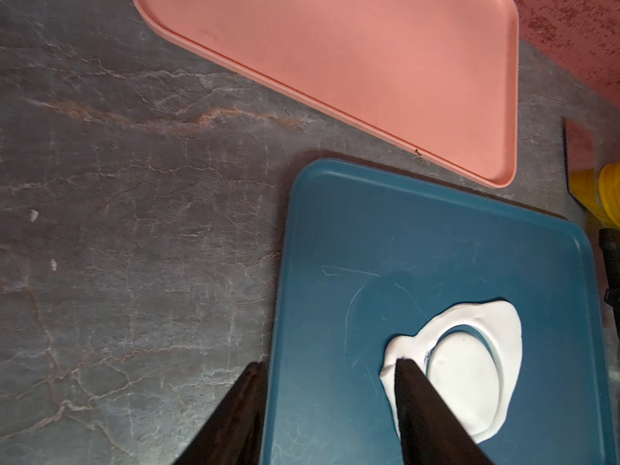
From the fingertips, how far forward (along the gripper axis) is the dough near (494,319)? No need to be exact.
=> Approximately 13 centimetres.
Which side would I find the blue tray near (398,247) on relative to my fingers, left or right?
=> Right.
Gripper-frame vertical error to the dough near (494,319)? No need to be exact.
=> 11 centimetres down.
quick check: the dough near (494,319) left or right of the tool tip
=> Right.
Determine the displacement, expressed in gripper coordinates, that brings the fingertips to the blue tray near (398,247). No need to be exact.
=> 6 centimetres right, 4 centimetres down and 14 centimetres forward.
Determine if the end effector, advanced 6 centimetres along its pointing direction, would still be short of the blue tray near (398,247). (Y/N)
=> Y.
